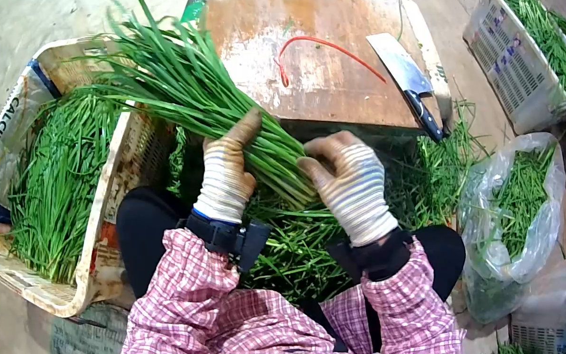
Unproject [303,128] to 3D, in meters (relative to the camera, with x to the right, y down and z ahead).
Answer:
(0.049, -0.116, 0.694)

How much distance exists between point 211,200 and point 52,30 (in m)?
1.664

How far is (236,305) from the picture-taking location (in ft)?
1.511

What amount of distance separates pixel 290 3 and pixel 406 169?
1.758 feet

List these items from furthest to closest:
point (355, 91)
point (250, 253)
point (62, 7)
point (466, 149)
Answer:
point (62, 7) → point (466, 149) → point (355, 91) → point (250, 253)

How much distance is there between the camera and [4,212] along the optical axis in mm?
538

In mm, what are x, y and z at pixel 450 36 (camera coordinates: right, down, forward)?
(876, -695, 1184)

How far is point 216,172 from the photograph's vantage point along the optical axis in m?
0.339

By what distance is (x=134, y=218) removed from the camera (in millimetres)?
411

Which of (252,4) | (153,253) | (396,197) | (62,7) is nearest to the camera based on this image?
(153,253)

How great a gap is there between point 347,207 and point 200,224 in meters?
0.174

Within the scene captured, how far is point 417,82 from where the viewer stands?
0.541 meters

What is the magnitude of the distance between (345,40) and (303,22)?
10.4 centimetres

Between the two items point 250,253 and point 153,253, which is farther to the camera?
point 153,253

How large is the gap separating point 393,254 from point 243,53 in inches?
18.07

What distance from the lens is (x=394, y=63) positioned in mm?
564

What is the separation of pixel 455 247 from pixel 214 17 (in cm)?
68.6

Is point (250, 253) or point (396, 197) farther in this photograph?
point (396, 197)

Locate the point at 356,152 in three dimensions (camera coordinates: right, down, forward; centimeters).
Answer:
(8.3, -2.7, 32.1)

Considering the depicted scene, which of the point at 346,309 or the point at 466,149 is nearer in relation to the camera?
the point at 346,309

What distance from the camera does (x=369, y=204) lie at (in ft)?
1.068

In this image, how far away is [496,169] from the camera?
698mm

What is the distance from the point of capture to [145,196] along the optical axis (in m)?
0.415
